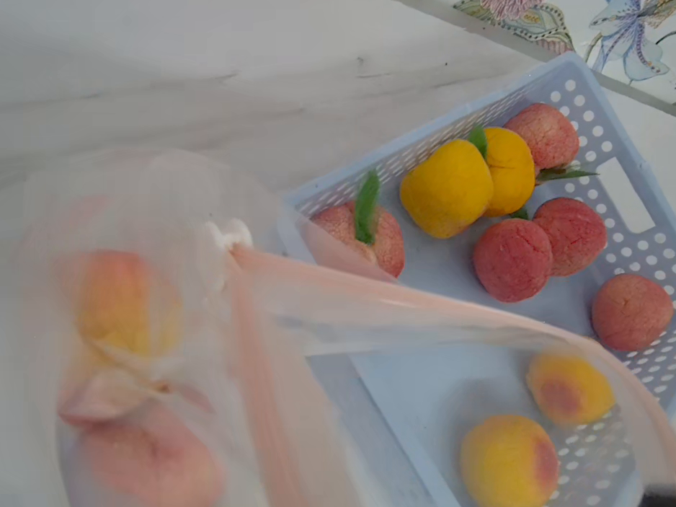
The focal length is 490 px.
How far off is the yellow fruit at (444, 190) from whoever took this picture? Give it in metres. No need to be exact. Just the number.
0.33
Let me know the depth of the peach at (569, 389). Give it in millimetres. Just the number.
357
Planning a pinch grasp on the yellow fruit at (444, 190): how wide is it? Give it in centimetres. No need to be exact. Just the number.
6
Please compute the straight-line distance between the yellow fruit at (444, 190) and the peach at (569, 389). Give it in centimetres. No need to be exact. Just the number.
17
